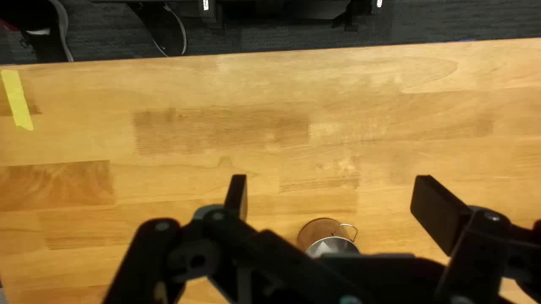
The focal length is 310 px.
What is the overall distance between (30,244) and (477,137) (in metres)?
0.76

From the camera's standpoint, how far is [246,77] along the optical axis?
0.46m

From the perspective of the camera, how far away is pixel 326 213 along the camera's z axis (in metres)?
0.53

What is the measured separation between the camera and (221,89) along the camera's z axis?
463 mm

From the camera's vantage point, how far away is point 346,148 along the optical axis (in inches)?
19.50

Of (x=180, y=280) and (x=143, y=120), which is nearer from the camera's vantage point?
(x=180, y=280)

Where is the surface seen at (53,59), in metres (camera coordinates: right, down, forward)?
(-0.906, -0.389, 1.286)

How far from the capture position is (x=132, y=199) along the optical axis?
50.9cm

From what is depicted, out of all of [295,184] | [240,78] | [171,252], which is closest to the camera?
[171,252]

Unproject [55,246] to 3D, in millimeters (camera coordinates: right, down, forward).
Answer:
(-370, 159, 531)

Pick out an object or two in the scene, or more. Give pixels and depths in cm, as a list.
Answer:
- pot (323, 232): 52.0 cm

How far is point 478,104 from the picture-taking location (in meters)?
0.48

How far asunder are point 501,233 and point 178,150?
44.4cm

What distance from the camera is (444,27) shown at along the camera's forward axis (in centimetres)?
132.8

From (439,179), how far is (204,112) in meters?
0.40

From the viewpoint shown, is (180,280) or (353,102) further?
(353,102)

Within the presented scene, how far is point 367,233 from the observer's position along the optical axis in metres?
0.54

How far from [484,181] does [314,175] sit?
11.30 inches
